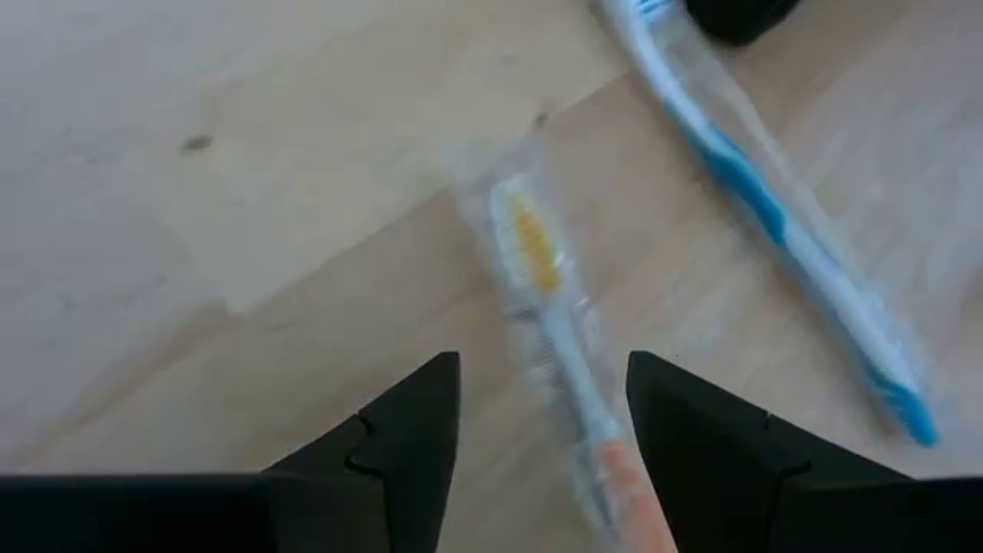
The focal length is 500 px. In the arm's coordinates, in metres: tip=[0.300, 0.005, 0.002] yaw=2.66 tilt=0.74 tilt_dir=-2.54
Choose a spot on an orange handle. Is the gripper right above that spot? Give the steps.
Orange handle: pixel (627, 489)
Where the gripper would land: (518, 373)
Offset right in the picture ≈ 0.029 m
Offset up in the picture ≈ -0.027 m
Picture right, in the arm's axes = (cos(yaw), sin(yaw)) = (cos(2.66), sin(2.66)) = (-0.886, 0.463)
Picture up, in the arm's axes = (-sin(yaw), cos(yaw)) = (-0.463, -0.886)
Move = offset right * picture right + offset up * picture up = 0.029 * (-0.886, 0.463) + (-0.027) * (-0.463, -0.886) = (-0.013, 0.037) m
New position = tip + move = (0.300, 0.005) + (-0.013, 0.037) = (0.287, 0.042) m
Distance to move = sqrt((-0.013)^2 + 0.037^2) = 0.039 m
Lined up (within 0.02 m)? 0.039 >= 0.02, so no
